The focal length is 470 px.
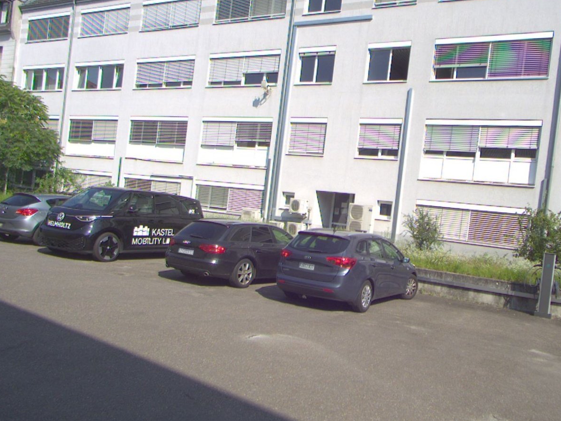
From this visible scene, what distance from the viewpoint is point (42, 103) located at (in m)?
29.1

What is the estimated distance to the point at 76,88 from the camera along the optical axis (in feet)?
99.9

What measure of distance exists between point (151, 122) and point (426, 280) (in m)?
19.1

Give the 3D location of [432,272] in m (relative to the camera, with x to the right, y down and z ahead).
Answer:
(4.10, 1.60, 12.13)

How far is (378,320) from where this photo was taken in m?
8.06

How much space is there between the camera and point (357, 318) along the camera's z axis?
8.02m

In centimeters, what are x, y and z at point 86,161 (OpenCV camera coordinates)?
(-1115, -271, 2914)

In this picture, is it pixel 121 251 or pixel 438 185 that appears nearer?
pixel 121 251

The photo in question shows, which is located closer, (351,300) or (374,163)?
(351,300)

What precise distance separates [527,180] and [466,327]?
10.2 metres

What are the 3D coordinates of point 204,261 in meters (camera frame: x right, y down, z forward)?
(-1.54, 1.01, 9.82)

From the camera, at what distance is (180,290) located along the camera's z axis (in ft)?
30.6

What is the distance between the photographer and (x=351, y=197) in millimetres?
21411

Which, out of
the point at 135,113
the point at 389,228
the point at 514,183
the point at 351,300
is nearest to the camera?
the point at 351,300

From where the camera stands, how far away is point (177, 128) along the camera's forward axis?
83.9 ft

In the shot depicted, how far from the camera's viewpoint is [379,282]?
9.28 meters

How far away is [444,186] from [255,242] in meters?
9.71

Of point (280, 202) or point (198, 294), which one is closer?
point (198, 294)

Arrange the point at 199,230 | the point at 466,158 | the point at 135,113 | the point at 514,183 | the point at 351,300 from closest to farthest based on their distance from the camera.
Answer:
1. the point at 351,300
2. the point at 199,230
3. the point at 514,183
4. the point at 466,158
5. the point at 135,113

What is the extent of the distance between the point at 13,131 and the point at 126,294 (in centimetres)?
2246

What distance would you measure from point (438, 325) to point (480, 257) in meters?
7.40

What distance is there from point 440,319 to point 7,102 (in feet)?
87.2

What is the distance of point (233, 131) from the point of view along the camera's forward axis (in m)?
23.4
